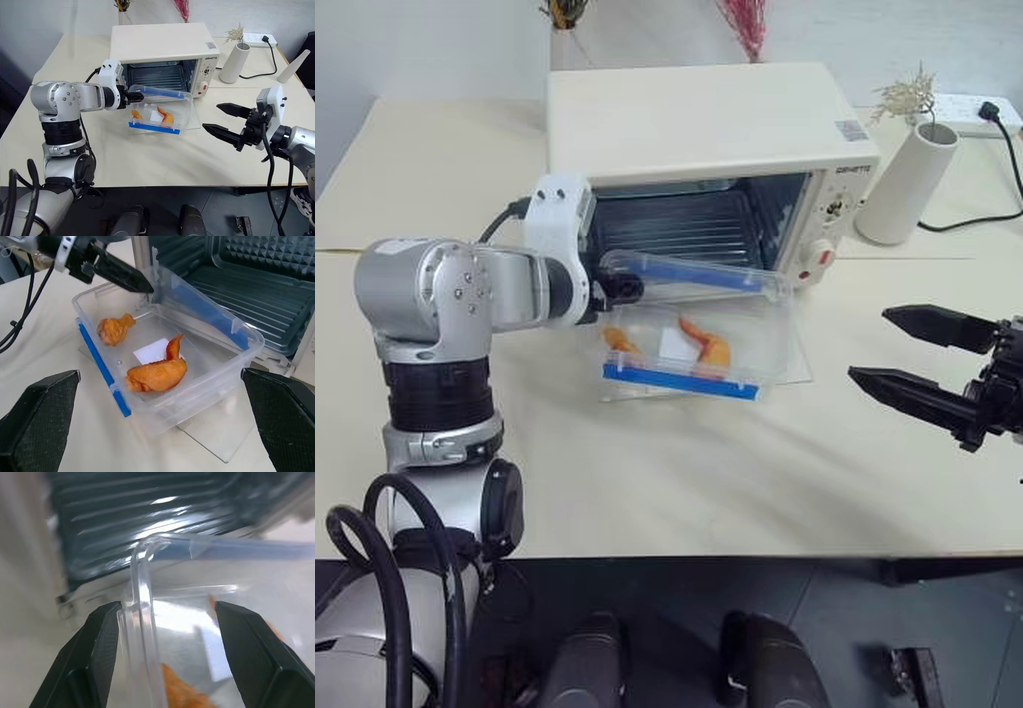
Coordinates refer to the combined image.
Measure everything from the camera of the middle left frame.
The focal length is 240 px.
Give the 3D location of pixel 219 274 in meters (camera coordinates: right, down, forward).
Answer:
(0.114, -0.148, 0.439)

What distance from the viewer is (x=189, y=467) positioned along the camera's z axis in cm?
22.8

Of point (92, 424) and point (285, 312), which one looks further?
point (285, 312)

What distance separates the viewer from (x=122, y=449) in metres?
0.249

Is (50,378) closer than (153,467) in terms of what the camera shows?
Yes

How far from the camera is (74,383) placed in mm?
94

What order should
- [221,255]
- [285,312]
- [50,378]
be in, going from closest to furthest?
[50,378] < [285,312] < [221,255]

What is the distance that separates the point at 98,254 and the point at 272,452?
249mm

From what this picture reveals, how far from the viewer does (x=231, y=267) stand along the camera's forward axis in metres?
0.457

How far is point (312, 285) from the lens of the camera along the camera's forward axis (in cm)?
38.1

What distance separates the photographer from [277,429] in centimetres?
7.7

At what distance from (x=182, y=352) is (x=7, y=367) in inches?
10.84

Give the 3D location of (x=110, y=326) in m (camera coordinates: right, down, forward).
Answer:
(-0.066, -0.039, 0.331)

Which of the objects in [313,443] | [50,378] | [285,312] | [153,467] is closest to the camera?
[313,443]

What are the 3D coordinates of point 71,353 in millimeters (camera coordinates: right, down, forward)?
(-139, -1, 375)

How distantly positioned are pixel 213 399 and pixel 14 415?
0.729ft

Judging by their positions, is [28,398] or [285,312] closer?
[28,398]

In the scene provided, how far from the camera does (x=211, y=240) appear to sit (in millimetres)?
450

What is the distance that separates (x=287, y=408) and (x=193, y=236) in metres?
0.411

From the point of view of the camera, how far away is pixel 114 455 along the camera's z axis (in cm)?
24.5

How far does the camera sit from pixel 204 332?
339 millimetres

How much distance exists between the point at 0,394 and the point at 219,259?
45.0 cm

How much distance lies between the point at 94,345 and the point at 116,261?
0.326ft
